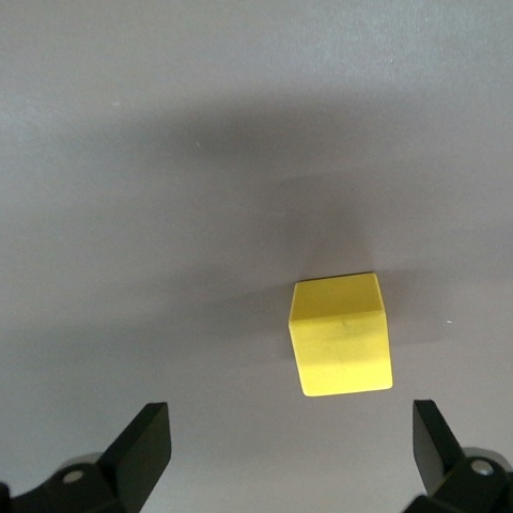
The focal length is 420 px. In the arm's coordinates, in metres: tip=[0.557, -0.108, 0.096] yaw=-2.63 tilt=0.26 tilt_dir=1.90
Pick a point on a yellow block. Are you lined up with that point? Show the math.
Yellow block: at (341, 335)
Going straight down, the gripper lands at: (300, 343)
Gap right in the picture ≈ 0.020 m
Gap up in the picture ≈ 0.006 m
Picture right, in the arm's axes = (cos(yaw), sin(yaw)) = (cos(-2.63), sin(-2.63)) = (-0.872, -0.490)
Picture up, in the arm's axes = (-sin(yaw), cos(yaw)) = (0.490, -0.872)
Move = gap right × picture right + gap up × picture up = 0.020 × (-0.872, -0.490) + 0.006 × (0.490, -0.872) = (-0.015, -0.015) m
Goal = tip + move = (0.557, -0.108) + (-0.015, -0.015) = (0.542, -0.123) m
Length of the move = √((-0.015)² + (-0.015)²) = 0.021 m
Lined up (within 0.02 m)? 0.021 ≥ 0.02, so no
